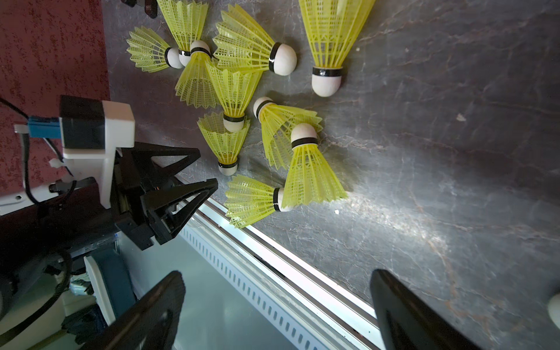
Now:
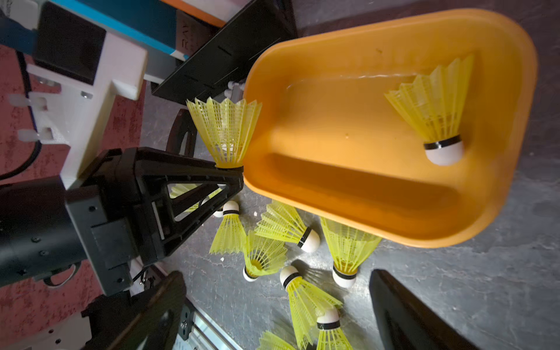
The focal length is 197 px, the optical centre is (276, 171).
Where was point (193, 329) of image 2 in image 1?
[180, 200]
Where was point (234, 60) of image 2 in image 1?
out of view
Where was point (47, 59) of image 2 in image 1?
moved
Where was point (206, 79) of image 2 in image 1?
out of view
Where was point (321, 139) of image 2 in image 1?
out of view
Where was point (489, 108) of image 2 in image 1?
out of view
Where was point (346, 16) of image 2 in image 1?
out of view
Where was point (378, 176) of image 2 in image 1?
out of view
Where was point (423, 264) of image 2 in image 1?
[429, 39]
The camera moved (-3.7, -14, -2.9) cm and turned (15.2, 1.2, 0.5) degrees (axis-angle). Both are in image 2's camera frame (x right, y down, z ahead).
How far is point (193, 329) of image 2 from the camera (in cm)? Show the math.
Match in image 1: (180, 200)
Lens distortion: small, but non-square pixels can throw off triangulation
Depth by eye: about 40.4 cm
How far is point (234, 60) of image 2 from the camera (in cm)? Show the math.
Match in image 1: out of view, so can't triangulate
Depth by eye: about 30.0 cm
